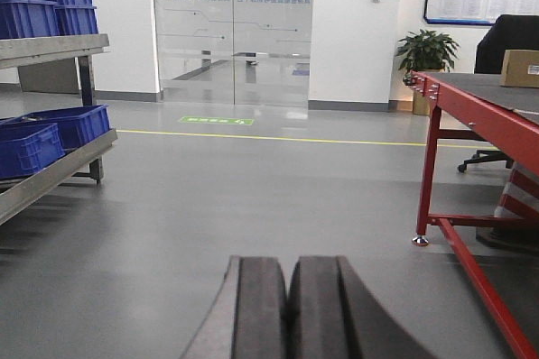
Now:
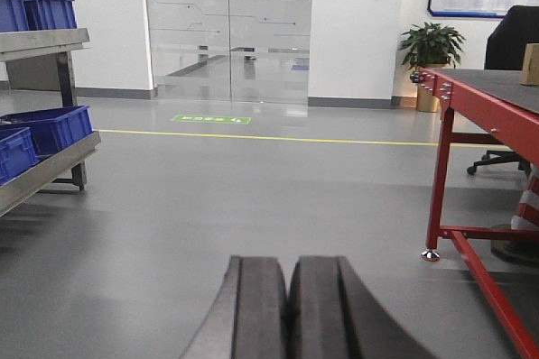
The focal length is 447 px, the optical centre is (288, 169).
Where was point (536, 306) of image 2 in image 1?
[514, 283]
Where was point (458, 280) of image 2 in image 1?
[444, 262]
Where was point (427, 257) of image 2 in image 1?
[417, 242]
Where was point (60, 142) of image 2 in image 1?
[82, 137]
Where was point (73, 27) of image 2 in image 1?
[95, 33]
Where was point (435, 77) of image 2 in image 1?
[425, 79]
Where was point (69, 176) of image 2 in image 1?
[87, 170]
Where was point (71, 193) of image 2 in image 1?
[89, 186]
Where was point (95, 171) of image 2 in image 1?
[109, 167]
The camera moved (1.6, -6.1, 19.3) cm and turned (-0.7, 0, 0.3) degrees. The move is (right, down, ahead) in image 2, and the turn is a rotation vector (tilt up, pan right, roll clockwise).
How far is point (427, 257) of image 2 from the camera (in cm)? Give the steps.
In image 1: (417, 242)
Lens distortion: small
Corrected for the turn = (417, 242) rotated by (0.7, 0, -0.3) degrees = (417, 236)
Parallax in y = 236 - 257 = -21 px
Pixels from centre = 236 - 169 = 67 px
Depth = (focal length · move down - pixels from centre · move ahead) / parallax = (447 · (-6.1) - 67 · 19.3) / (-21) = (-2726.7 - 1293.1) / (-21) = -4019.8 / (-21) = 191.4 cm
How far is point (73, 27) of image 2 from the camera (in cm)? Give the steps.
In image 1: (95, 33)
Lens distortion: small
Corrected for the turn = (95, 33) rotated by (0.7, 0, -0.3) degrees = (94, 28)
Parallax in x = 94 - 73 = 21 px
Pixels from centre = 94 - 288 = -194 px
Depth = (focal length · move right - pixels from centre · move ahead) / parallax = (447 · 1.6 - (-194) · 19.3) / 21 = (715.2 - (-3744.2)) / 21 = 4459.4 / 21 = 212.4 cm
